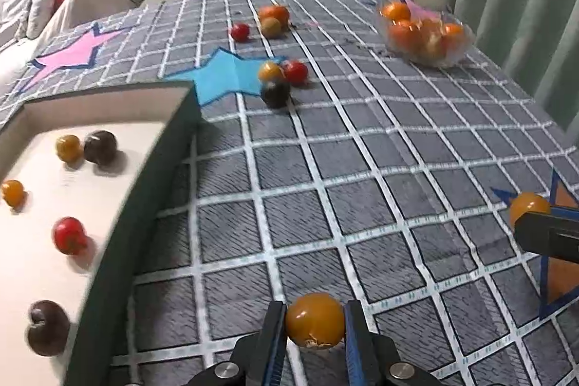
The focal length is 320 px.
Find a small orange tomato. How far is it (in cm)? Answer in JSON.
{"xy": [315, 320], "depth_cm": 10.9}
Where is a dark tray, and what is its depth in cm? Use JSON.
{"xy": [142, 206], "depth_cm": 15.7}
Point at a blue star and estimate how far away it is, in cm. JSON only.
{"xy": [225, 76], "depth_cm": 27.0}
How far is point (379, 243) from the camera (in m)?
0.18
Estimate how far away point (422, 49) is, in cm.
30.1
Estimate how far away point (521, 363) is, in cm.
13.6
